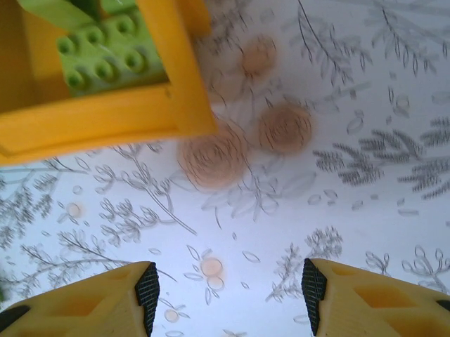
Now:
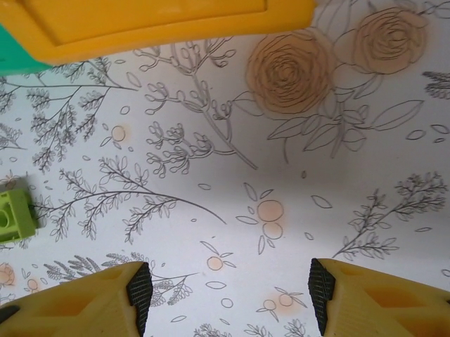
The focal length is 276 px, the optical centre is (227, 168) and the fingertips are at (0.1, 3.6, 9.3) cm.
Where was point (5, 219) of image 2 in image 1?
out of view
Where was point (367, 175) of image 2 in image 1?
[282, 232]
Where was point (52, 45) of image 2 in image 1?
[4, 157]
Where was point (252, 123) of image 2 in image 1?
[187, 197]
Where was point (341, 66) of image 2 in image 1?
[252, 148]
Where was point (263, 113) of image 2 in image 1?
[195, 188]
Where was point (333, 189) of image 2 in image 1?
[259, 246]
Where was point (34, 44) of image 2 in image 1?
out of view
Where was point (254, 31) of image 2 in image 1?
[175, 136]
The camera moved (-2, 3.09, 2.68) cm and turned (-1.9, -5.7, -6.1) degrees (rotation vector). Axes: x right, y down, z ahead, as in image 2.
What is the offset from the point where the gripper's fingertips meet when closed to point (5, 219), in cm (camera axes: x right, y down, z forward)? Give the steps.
In image 1: out of view, so can't triangulate
Estimated depth ≈ 17.8 cm
Right of the camera ≈ -14.5 cm
Down from the camera ≈ 3.4 cm
Offset = (right, down, depth) - fingertips = (-14.5, 3.4, 17.8) - (0.1, 3.6, 9.3) = (-14.6, -0.2, 8.5) cm
Would the fingertips close on that exact spot? no
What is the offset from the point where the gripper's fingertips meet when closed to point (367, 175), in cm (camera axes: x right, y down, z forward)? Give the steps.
In image 1: (282, 232)
Lens distortion: small
With the camera's turn undone = (282, 232) rotated by (1.9, 5.7, 6.1) degrees = (304, 231)
Disparity in x = 304 - 367 = -63 px
Pixels from centre = 304 - 227 = 77 px
Depth = (focal length * move right - pixels from centre * move ahead) / disparity = (276 * (-2) - 77 * 2.68) / (-63) = (-552 - 206.36) / (-63) = -758.36 / (-63) = 12.0 cm
Right of the camera = (x - centre x) * depth / focal length = (367 - 227) * 12.0 / 276 = 6.1 cm
Down from the camera = (y - centre y) * depth / focal length = (175 - 168) * 12.0 / 276 = 0.3 cm
Offset = (right, down, depth) - fingertips = (6.1, 0.3, 12.0) - (0.1, 3.6, 9.3) = (6.0, -3.3, 2.7) cm
Would the fingertips close on that exact spot? no
